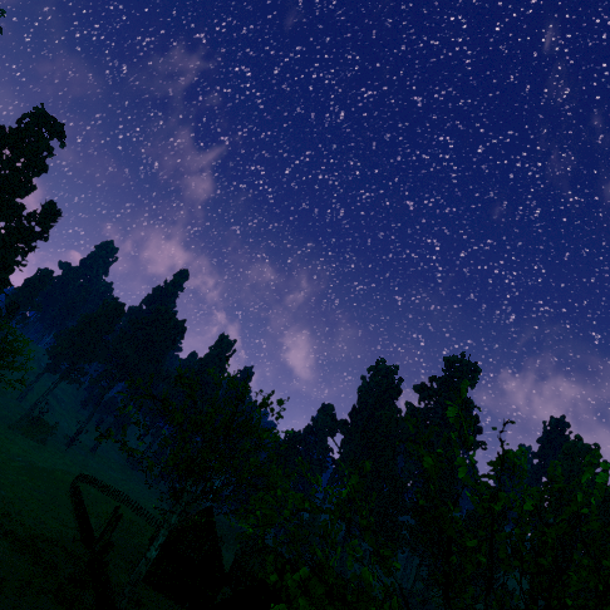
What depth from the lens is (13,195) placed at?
57.7 meters

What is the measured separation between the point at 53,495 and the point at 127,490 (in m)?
38.2

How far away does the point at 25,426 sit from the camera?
2766 inches

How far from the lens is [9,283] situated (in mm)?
63920

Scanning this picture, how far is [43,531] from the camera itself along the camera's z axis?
102 ft

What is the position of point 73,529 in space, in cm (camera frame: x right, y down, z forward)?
(-2163, 2055, 3764)

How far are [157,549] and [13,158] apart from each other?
218 feet

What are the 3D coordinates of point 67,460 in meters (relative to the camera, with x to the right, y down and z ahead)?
(-42.46, 27.11, 71.16)

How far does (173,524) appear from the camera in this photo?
1061 inches

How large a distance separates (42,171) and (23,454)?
149ft

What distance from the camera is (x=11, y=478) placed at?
39891 mm

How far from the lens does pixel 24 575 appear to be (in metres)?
23.7

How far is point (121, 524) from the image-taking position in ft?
181

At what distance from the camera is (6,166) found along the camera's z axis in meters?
60.9

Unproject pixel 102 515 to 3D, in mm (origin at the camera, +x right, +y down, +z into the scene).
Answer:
(-26361, 26801, 52404)
